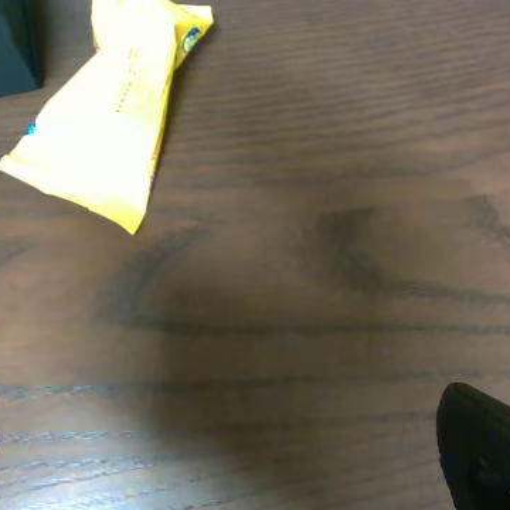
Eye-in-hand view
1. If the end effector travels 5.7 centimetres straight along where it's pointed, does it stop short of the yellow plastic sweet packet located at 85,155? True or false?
true
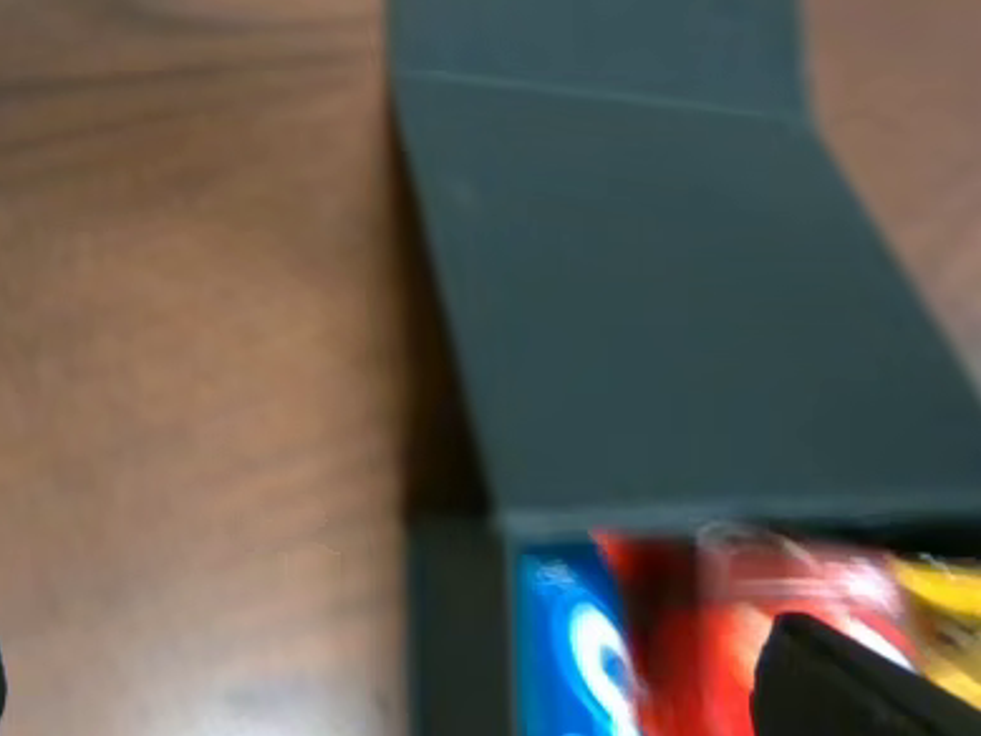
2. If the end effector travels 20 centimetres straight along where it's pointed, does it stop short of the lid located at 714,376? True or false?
false
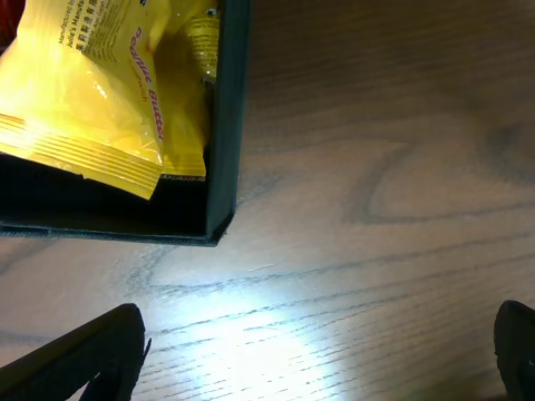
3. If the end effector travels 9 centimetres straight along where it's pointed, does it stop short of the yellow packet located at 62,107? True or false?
false
